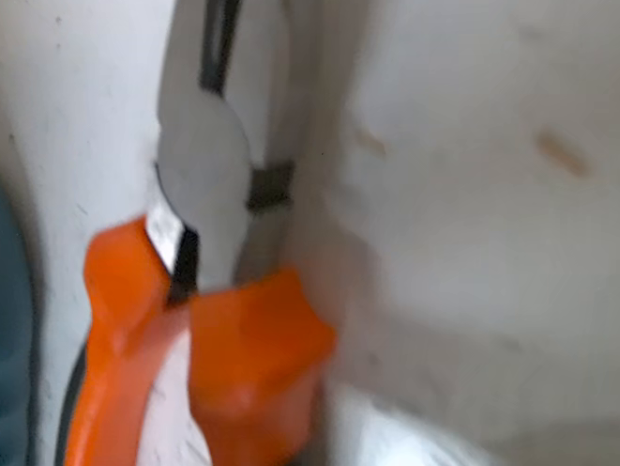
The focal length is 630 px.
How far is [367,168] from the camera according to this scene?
96mm

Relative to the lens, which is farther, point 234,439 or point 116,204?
point 116,204

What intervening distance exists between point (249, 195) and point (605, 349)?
0.153ft

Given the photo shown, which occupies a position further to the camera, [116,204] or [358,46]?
[116,204]

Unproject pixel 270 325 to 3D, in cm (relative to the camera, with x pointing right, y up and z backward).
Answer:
(-0.6, -1.2, -9.1)

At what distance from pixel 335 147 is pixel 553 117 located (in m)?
0.03

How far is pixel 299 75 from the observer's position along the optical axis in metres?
0.08

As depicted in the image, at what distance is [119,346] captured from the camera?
106 mm

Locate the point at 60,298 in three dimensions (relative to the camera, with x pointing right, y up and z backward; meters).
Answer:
(-0.061, -0.015, -0.147)

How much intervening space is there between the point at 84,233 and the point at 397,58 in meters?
0.08

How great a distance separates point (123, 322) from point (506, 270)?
0.06 meters

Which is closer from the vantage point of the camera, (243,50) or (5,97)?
(243,50)

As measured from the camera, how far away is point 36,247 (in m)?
0.15

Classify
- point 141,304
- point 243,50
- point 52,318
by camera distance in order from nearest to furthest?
point 243,50 → point 141,304 → point 52,318

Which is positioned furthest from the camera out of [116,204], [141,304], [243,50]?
[116,204]

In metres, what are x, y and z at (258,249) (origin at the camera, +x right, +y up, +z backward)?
(-0.008, -0.002, -0.090)

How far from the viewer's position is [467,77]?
8.5 cm

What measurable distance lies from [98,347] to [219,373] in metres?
0.03

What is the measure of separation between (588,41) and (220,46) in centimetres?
4.3

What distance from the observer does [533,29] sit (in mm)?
80

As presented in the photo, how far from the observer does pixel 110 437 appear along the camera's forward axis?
0.401ft

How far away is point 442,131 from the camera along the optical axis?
88 millimetres

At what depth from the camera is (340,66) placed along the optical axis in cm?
9.4
